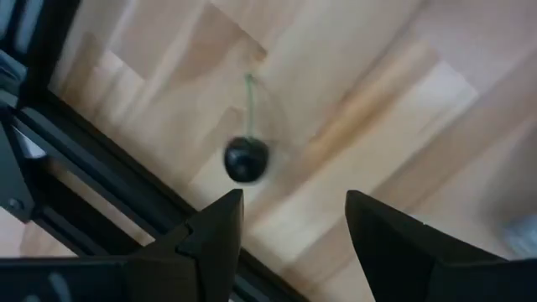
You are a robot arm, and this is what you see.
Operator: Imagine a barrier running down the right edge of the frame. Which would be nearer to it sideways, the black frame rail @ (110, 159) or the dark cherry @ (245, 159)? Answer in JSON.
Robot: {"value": "the dark cherry"}
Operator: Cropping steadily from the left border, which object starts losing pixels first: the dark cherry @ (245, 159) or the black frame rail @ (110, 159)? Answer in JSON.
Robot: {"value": "the black frame rail"}
